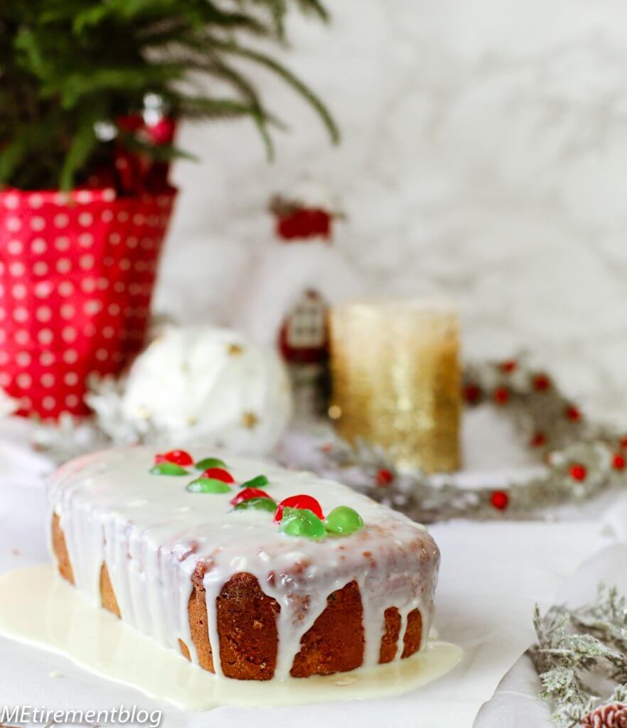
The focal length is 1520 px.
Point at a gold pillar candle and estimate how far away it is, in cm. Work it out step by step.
Pixel: (399, 379)
Opposite edges: (374, 301), (426, 471)
Size in pixels = √((426 - 374)² + (471 - 301)²) = 178 px
True size ≈ 11.9 cm
Depth = focal length × true size / size in pixels = 1520 × 11.9 / 178 = 101.6 cm
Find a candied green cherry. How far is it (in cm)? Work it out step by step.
Pixel: (301, 523)
Opposite edges: (282, 517), (325, 532)
Size in pixels = √((325 - 282)² + (532 - 517)²) = 46 px
True size ≈ 1.9 cm
Depth = focal length × true size / size in pixels = 1520 × 1.9 / 46 = 62.8 cm
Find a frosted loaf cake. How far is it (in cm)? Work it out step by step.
Pixel: (243, 560)
Opposite edges: (51, 511), (432, 610)
Size in pixels = √((432 - 51)² + (610 - 511)²) = 394 px
True size ≈ 17.4 cm
Depth = focal length × true size / size in pixels = 1520 × 17.4 / 394 = 67.1 cm
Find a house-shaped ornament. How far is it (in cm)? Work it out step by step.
Pixel: (297, 289)
Opposite edges: (297, 409), (301, 190)
Size in pixels = √((301 - 297)² + (409 - 190)²) = 219 px
True size ≈ 15.6 cm
Depth = focal length × true size / size in pixels = 1520 × 15.6 / 219 = 108.3 cm
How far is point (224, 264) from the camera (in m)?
1.226
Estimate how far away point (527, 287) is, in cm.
124.7
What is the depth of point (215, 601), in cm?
65.0
